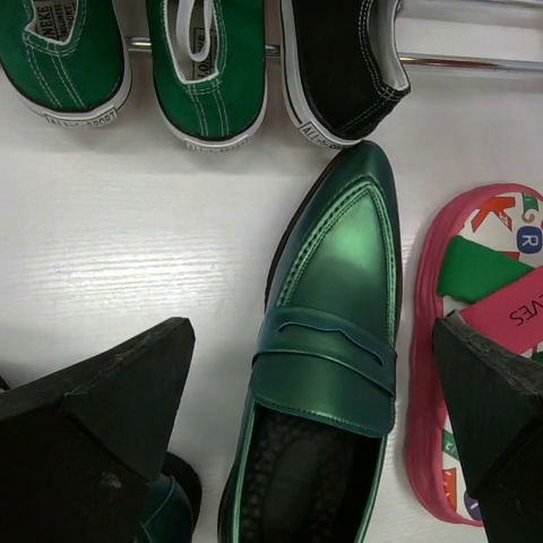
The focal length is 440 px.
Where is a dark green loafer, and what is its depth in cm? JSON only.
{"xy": [344, 413], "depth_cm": 23.6}
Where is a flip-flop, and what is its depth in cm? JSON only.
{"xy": [496, 232], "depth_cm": 33.3}
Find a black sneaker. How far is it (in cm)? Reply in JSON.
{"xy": [344, 76], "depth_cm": 25.4}
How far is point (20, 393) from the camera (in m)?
0.085
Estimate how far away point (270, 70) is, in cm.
33.7
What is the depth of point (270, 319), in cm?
26.3
